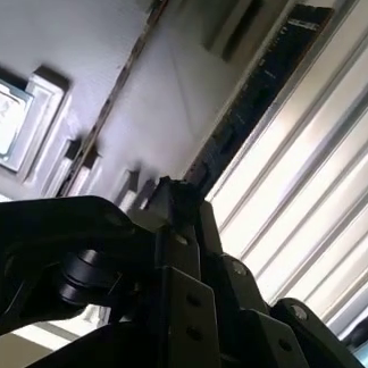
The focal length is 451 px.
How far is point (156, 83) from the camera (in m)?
0.23
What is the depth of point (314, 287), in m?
0.29
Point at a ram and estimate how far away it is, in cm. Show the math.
Position in the image: (259, 88)
Edge pixels: (194, 184), (316, 7)
Apparent span = √((316 − 194)² + (184 − 7)²) = 215 px
Physical span ≈ 6.8 cm
Distance = focal length × physical span ÷ apparent span = 451 × 6.8 ÷ 215 = 14.3 cm
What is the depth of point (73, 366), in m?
0.07
